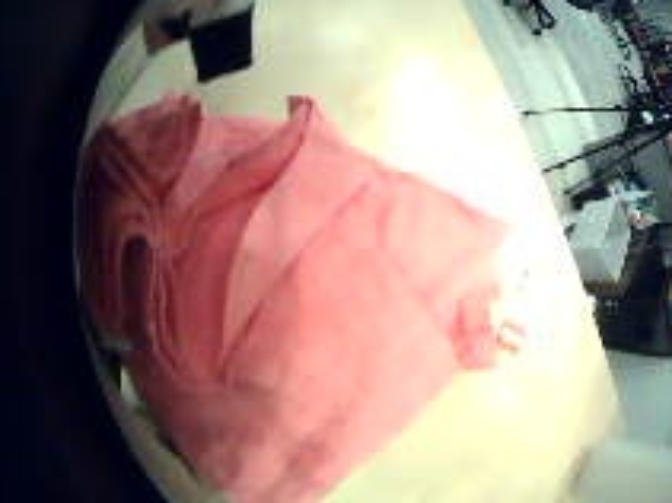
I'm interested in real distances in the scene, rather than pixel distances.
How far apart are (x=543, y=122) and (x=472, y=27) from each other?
59.38 inches

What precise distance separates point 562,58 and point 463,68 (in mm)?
2450

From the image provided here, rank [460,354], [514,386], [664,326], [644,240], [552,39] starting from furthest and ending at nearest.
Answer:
[552,39] → [644,240] → [664,326] → [514,386] → [460,354]

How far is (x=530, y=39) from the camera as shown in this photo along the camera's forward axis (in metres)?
1.052

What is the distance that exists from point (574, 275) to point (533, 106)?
5.155ft

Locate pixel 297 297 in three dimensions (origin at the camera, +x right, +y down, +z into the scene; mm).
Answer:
(-25, 28, 165)

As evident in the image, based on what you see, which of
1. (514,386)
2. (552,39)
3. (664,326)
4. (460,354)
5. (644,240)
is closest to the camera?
(460,354)

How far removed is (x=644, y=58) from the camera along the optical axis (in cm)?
91.2

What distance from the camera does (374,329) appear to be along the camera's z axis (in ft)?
0.565

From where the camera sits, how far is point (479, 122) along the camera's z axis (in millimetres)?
202

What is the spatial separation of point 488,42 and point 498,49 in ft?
0.280

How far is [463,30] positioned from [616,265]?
1.305m

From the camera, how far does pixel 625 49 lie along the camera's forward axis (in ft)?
3.836

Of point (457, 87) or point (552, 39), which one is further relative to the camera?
point (552, 39)

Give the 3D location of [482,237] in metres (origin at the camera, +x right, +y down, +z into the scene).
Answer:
(0.121, -0.011, 0.180)

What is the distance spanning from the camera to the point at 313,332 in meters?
0.166

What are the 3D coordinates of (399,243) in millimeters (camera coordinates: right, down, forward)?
(44, -6, 174)

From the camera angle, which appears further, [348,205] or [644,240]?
[644,240]

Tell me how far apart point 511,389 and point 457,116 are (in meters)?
0.307

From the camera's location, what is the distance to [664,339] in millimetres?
309

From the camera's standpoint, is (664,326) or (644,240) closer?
(664,326)

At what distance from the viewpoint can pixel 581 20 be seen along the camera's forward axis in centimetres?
115.6

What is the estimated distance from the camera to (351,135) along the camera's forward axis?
7.58 inches
